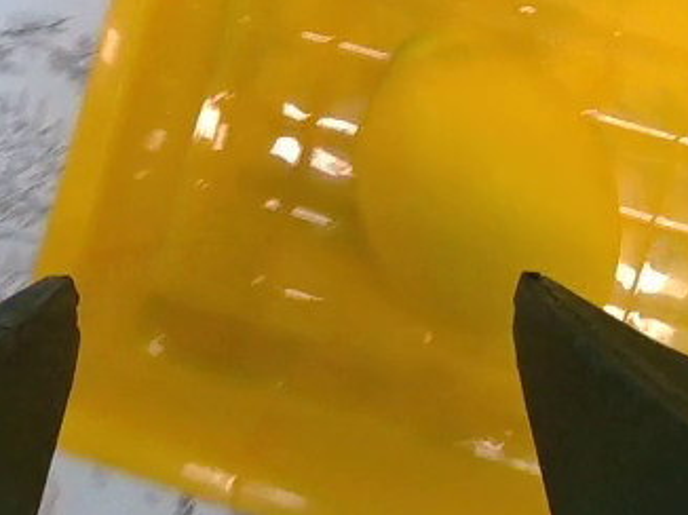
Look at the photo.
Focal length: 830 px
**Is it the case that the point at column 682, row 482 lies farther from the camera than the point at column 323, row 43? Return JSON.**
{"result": false}

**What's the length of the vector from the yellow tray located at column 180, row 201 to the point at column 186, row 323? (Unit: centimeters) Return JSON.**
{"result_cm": 3.8}

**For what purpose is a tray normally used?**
A tray is normally used for holding or carrying items.

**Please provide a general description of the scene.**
A glossy yellow tray lies on a white and grey patterned surface, with bright reflections across it. A smooth, rounded yellow object rests in the tray. Two dark gripper fingers extend into view from the left and right edges.

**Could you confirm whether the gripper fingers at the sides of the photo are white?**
The gripper fingers are not white; they are black or very dark.

